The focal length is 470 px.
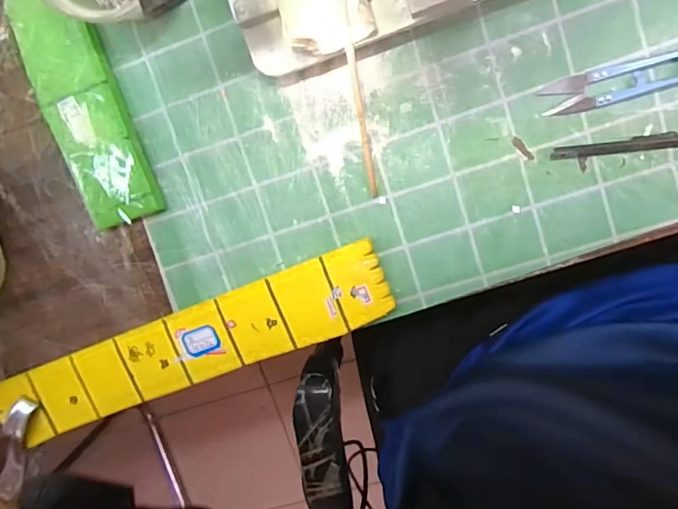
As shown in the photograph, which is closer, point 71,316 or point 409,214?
point 409,214

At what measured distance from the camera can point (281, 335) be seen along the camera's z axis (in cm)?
37.1

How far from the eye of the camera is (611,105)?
30.7 cm

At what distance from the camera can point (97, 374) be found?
1.351ft

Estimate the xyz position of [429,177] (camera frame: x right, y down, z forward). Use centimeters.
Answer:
(6.6, -5.6, 34.0)

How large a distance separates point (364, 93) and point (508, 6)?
113mm

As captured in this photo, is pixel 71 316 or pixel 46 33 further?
pixel 71 316

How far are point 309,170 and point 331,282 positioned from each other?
0.279 ft

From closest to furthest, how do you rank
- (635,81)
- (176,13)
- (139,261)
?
(635,81) → (176,13) → (139,261)

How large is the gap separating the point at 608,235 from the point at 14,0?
469 millimetres

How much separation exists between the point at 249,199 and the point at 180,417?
1.078 metres

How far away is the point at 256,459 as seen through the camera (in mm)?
1324

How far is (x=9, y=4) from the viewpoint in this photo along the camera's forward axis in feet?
1.235

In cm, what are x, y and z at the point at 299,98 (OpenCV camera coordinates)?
(-2.8, -11.4, 35.0)

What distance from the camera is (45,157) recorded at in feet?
1.302

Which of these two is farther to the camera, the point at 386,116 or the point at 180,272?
the point at 180,272

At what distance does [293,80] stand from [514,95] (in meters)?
0.158

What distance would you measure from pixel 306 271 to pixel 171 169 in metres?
0.132

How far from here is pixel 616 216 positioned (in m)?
0.316

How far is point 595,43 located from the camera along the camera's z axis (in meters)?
0.304

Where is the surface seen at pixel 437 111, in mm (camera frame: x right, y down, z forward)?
(70, -102, 332)

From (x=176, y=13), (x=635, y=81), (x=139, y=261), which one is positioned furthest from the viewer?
(x=139, y=261)

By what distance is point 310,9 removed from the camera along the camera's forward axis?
307mm
